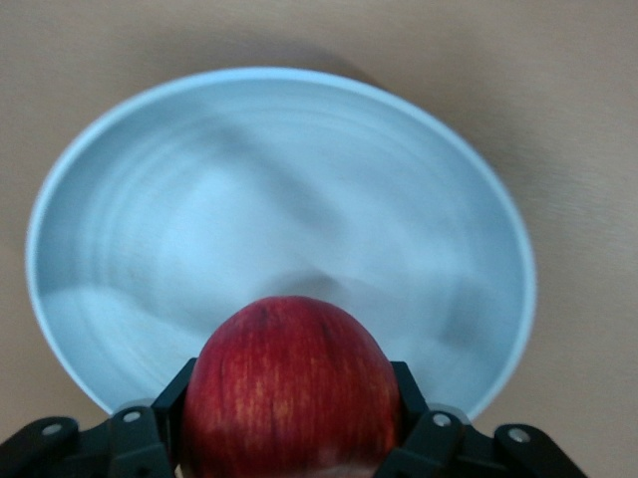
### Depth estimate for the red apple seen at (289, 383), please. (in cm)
10.6 cm

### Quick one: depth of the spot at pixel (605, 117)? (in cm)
14.3 cm

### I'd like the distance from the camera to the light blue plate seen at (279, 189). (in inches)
6.1 in

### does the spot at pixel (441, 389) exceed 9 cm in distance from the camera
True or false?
true

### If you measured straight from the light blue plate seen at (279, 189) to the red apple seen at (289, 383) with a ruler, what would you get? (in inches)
3.0 in

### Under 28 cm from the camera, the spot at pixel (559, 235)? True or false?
true

